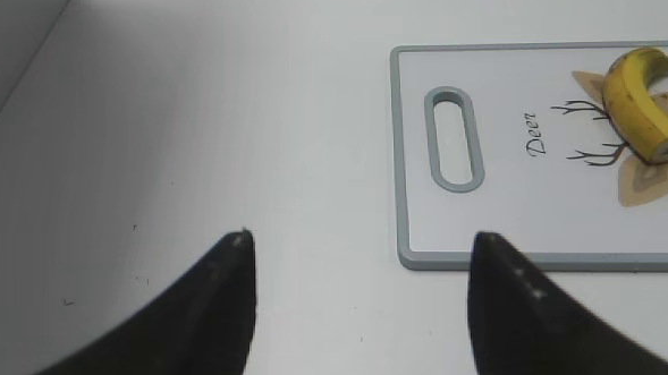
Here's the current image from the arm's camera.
**Distance from the jaw tips to the board at x=558, y=182 along the approach axis in centimetres? No need to be exact. Format: JSON**
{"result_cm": 27}

**Looking at this frame, how far are the fingertips from the banana at x=651, y=134 in centimetres? No need to be exact. Format: JSON**
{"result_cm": 36}

**On which side, left or right, of the fingers is the board at x=558, y=182? Format: JSON**
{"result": "right"}

